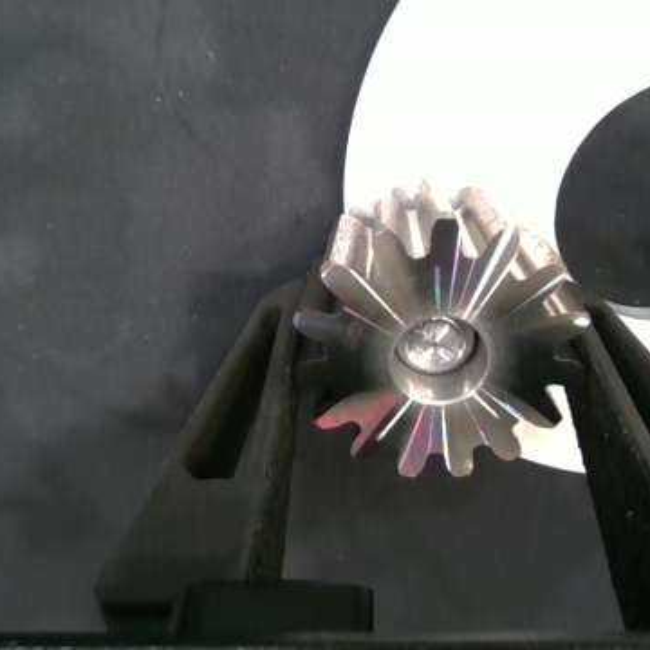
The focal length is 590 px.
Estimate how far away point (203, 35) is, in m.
0.118
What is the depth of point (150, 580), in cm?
6.4
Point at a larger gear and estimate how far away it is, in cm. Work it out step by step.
Location: (441, 347)
Endpoints: (393, 442), (494, 210)
Span in the image = sqrt((494 - 393)**2 + (442 - 210)**2) = 253 px
Actual span ~ 4.4 cm
Depth = focal length * actual span / span in the image = 590 * 4.4 / 253 = 10.3 cm
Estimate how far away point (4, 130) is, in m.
0.129
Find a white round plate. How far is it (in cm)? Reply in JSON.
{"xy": [510, 74], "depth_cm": 11.5}
